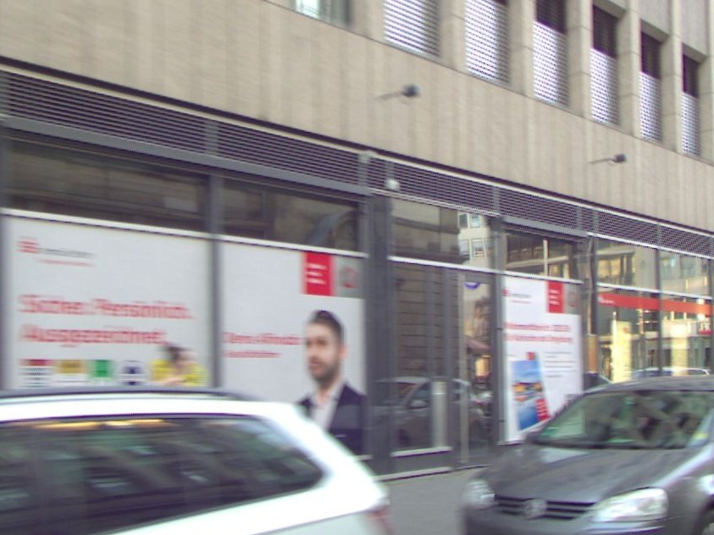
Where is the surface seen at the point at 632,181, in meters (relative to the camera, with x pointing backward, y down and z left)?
(-15.35, -1.40, -4.72)

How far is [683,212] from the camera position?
1670 centimetres

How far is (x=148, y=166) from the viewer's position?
9048mm

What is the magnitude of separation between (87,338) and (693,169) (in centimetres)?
1332

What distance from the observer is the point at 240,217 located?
12261 millimetres

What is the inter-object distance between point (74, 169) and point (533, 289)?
23.4ft

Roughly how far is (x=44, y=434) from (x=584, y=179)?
12.5 meters

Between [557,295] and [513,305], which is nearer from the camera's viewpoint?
[513,305]

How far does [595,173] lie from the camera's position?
14.5 m

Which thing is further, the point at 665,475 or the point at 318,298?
the point at 318,298

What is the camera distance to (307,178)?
9694 mm

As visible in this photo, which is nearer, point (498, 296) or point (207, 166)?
point (207, 166)

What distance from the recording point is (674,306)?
16.4 m

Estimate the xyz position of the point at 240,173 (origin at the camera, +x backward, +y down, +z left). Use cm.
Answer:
(-903, -96, 127)

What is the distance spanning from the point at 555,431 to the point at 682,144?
37.4 feet

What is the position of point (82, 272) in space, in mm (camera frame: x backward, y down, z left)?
(-7697, 35, 2572)

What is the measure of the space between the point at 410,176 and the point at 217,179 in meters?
2.70

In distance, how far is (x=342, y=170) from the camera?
405 inches

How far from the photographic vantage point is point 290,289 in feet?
31.4

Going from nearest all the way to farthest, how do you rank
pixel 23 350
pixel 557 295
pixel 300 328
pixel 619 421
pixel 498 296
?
pixel 23 350 < pixel 619 421 < pixel 300 328 < pixel 498 296 < pixel 557 295

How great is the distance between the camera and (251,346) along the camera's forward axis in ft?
29.7

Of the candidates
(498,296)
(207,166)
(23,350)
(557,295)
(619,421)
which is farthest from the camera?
(557,295)

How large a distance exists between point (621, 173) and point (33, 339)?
11.0 meters
